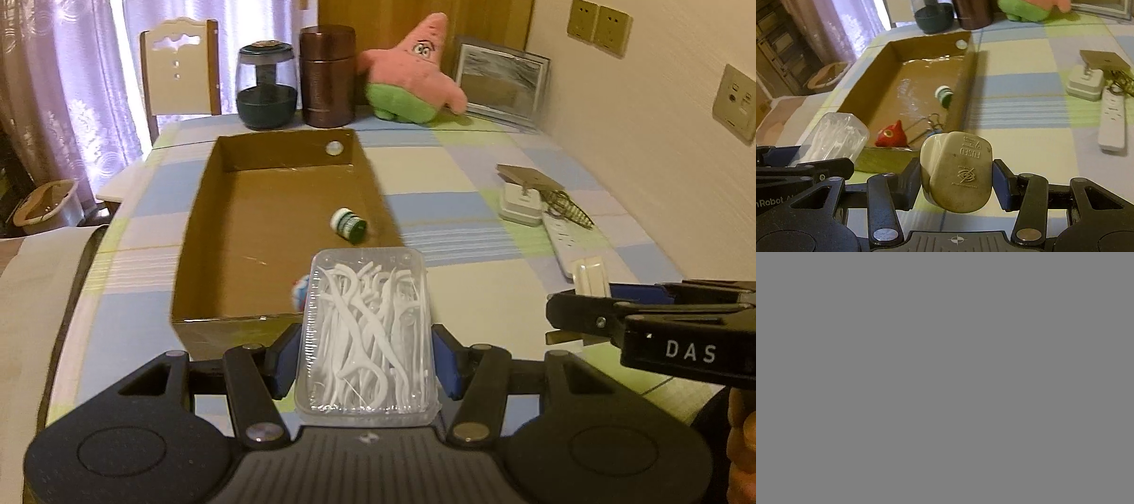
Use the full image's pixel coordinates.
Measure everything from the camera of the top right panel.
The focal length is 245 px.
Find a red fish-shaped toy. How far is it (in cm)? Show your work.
Pixel: (891, 136)
Endpoints: (874, 143), (904, 133)
Span in the image = √((904 - 874)² + (143 - 133)²) = 32 px
True span ≈ 4.5 cm
Depth = focal length · true span / span in the image = 245 · 4.5 / 32 = 34.5 cm
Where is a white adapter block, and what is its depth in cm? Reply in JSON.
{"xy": [1084, 82], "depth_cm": 36.2}
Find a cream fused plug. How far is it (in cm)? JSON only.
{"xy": [958, 174], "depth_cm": 12.2}
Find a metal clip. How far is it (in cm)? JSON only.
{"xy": [933, 123], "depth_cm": 41.8}
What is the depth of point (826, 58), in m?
2.062
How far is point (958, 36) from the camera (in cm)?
54.7
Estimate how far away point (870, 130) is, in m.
0.439
